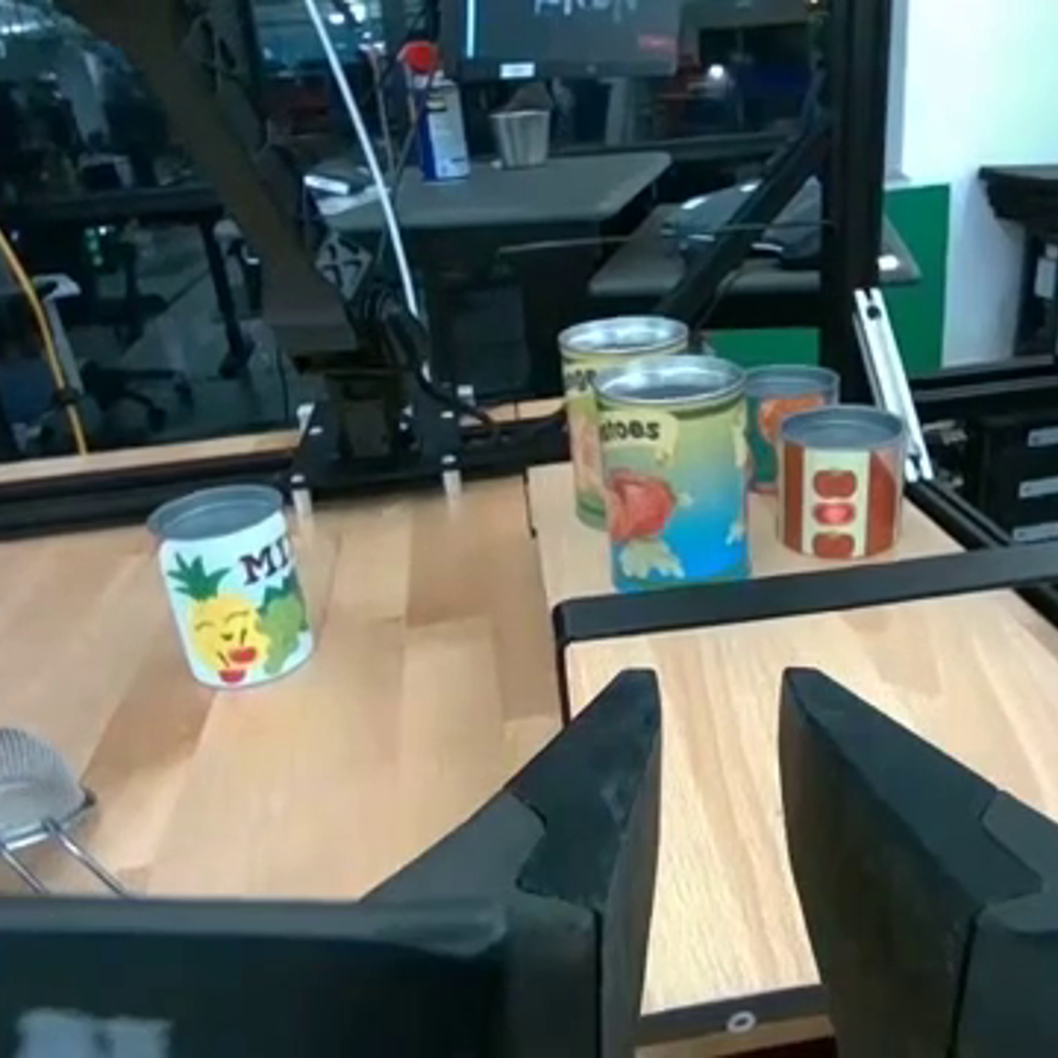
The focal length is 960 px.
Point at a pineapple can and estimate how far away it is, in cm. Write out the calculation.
Pixel: (227, 553)
Endpoints: (211, 489), (256, 683)
Span in the image = √((256 − 211)² + (683 − 489)²) = 199 px
Actual span ≈ 10.1 cm
Distance from the camera = focal length × actual span ÷ span in the image = 960 × 10.1 ÷ 199 = 48.7 cm
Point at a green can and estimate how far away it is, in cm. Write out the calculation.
Pixel: (671, 398)
Endpoints: (604, 475), (751, 467)
Span in the image = √((751 − 604)² + (475 − 467)²) = 147 px
Actual span ≈ 6.5 cm
Distance from the camera = focal length × actual span ÷ span in the image = 960 × 6.5 ÷ 147 = 42.4 cm
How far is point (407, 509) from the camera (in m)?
0.675
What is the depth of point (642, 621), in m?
0.168
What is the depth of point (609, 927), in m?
0.061
